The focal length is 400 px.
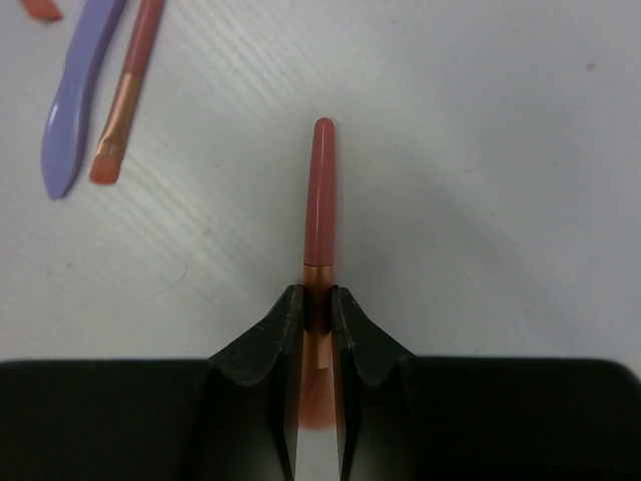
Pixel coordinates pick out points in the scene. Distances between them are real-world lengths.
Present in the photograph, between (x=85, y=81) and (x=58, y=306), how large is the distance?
3.22 inches

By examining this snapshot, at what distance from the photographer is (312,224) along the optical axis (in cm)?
13.9

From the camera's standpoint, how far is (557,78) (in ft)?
0.44

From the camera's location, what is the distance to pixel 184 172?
0.450 ft

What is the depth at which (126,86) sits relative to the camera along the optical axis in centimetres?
12.8

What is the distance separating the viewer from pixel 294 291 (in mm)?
135

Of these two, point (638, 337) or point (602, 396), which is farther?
point (638, 337)

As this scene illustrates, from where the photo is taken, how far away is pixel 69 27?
0.12 m

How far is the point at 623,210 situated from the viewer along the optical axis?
14.7cm

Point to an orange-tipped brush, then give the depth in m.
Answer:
[125, 96], 0.129 m

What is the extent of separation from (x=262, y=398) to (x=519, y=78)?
136mm

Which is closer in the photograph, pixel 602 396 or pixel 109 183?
pixel 602 396

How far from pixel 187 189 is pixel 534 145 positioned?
0.12 meters

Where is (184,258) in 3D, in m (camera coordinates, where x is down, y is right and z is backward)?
(0.007, -0.048, -0.144)

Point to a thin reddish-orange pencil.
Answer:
[321,190]

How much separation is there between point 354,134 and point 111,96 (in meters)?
0.08

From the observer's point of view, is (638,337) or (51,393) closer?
(51,393)

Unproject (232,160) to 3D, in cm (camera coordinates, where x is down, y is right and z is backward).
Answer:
(-2.7, -2.9, -13.7)

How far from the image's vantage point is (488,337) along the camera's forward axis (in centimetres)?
15.8
